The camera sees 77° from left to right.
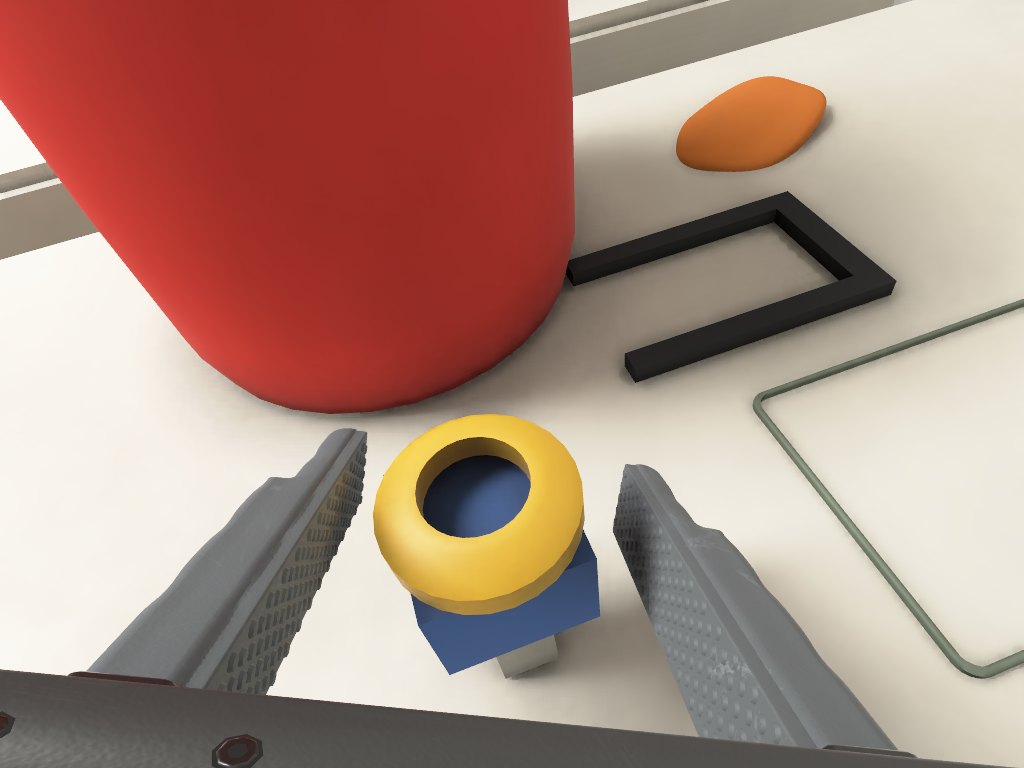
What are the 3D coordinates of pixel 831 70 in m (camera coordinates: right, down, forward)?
(0.239, -0.235, 0.479)

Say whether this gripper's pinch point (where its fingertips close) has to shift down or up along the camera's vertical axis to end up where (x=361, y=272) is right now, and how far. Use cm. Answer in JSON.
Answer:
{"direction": "up", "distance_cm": 7.4}

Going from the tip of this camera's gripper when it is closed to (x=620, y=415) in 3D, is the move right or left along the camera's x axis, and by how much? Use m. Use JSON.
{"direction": "right", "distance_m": 0.056}

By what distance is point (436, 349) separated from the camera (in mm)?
286

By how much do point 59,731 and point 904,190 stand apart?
0.441 meters

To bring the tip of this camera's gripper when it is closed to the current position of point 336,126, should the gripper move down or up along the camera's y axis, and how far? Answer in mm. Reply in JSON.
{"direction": "up", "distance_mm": 113}

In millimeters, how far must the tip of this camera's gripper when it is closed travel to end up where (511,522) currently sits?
62

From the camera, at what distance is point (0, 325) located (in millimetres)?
400

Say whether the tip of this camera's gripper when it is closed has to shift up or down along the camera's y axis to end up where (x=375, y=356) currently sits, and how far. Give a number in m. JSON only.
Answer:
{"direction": "up", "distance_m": 0.044}

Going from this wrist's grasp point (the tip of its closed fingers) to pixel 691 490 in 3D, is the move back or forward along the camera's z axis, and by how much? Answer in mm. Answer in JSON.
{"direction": "forward", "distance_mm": 58}

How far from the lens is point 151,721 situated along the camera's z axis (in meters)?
0.065

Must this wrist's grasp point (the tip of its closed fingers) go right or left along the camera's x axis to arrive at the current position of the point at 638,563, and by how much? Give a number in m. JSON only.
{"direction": "right", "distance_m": 0.041}

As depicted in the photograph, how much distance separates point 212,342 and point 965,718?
0.313 metres

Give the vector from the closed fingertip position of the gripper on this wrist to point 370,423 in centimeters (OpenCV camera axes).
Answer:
(-6.2, -1.3, 10.3)

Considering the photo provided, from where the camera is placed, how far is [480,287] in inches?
10.81

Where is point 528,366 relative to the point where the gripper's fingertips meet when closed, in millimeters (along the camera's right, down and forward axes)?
(14, -40, 115)

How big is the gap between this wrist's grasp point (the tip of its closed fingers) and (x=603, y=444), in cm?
9.1

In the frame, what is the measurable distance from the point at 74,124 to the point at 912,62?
1.750ft

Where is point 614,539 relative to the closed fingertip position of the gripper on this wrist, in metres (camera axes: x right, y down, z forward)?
(0.047, 0.030, 0.048)

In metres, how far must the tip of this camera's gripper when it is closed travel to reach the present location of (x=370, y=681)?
0.091
